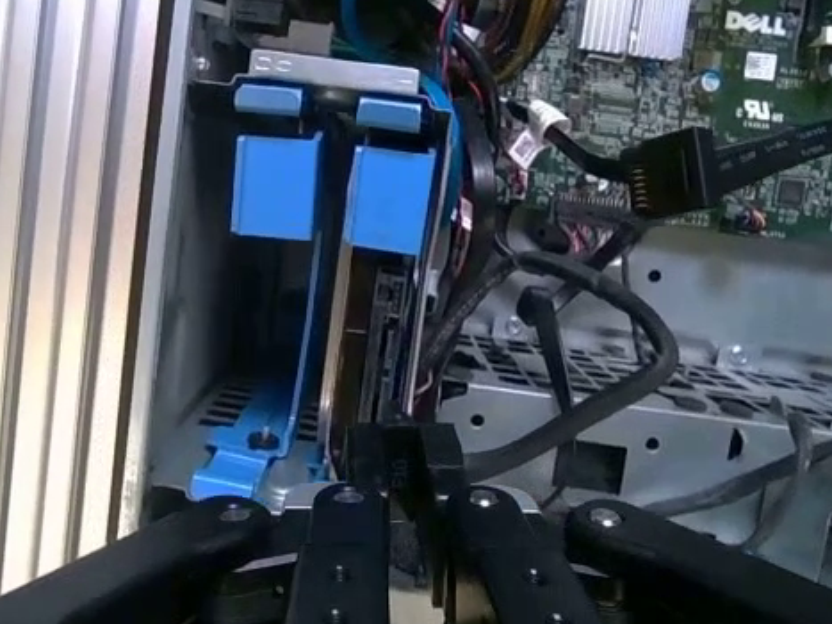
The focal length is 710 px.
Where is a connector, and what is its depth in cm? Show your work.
Pixel: (672, 168)
Endpoints: (629, 181), (717, 166)
Size in pixels = √((717 - 629)² + (181 - 166)²) = 89 px
Real size ≈ 1.5 cm
Distance from the camera = focal length × real size / size in pixels = 710 × 1.5 / 89 = 12.0 cm
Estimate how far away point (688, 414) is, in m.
0.24
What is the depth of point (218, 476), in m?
0.19
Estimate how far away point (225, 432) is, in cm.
22.2
